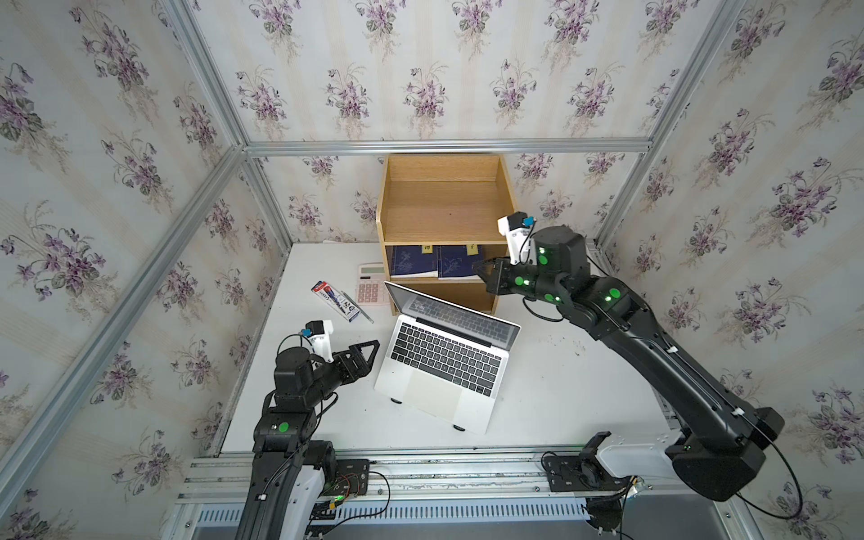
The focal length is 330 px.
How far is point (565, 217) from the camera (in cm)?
119.9
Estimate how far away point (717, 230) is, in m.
0.802
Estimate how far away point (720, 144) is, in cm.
78.8
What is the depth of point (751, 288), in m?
0.720
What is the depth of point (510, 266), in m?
0.577
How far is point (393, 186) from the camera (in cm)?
92.8
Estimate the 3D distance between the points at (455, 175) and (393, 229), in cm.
26.2
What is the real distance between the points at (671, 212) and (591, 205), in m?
0.264
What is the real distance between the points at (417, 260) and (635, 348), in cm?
60.2
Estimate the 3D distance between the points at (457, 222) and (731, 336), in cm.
69.3
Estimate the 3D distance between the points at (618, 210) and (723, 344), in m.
0.535
